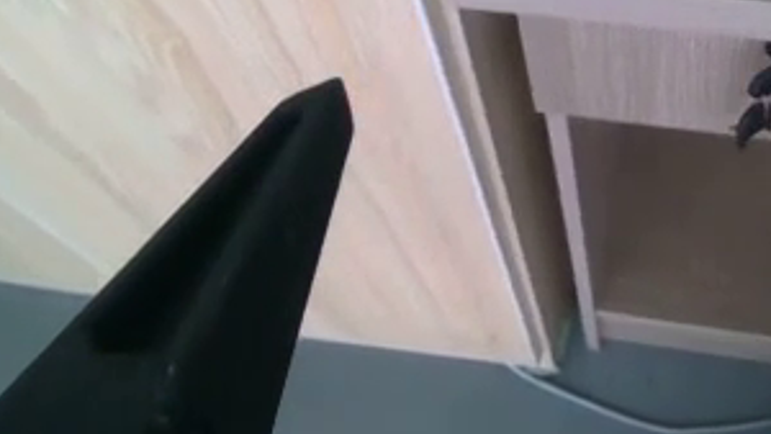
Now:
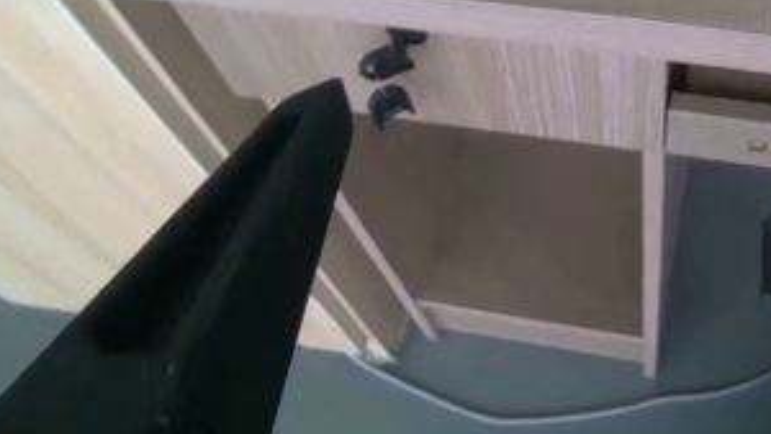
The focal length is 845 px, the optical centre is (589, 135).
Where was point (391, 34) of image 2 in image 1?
[768, 49]
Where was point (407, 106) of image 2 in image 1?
[767, 124]
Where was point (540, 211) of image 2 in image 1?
[713, 217]
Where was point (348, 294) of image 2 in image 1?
[540, 305]
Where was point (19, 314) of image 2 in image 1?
hidden
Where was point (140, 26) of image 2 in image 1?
[472, 41]
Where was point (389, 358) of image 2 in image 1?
[553, 368]
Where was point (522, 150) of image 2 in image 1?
[685, 154]
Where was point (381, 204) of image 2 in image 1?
[592, 216]
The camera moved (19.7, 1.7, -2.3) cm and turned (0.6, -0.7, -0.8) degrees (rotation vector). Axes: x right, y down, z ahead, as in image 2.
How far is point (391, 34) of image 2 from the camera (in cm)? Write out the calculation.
In image 1: (768, 49)
Lens distortion: small
Corrected for the turn = (768, 49) rotated by (-0.6, 0.7, 0.8) degrees = (780, 60)
Shift in x = 780 - 391 = 389 px
Pixels from centre = 780 - 589 = 191 px
Depth = (focal length × move right - pixels from centre × move ahead) / shift = (845 × 19.7 - 191 × (-2.3)) / 389 = (16646.5 - (-439.3)) / 389 = 17085.8 / 389 = 43.9 cm
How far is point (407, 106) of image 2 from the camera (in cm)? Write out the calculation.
In image 1: (767, 124)
Lens distortion: small
Corrected for the turn = (767, 124) rotated by (-0.6, 0.7, 0.8) degrees = (778, 135)
Shift in x = 778 - 407 = 371 px
Pixels from centre = 778 - 589 = 189 px
Depth = (focal length × move right - pixels from centre × move ahead) / shift = (845 × 19.7 - 189 × (-2.3)) / 371 = (16646.5 - (-434.7)) / 371 = 17081.2 / 371 = 46.0 cm
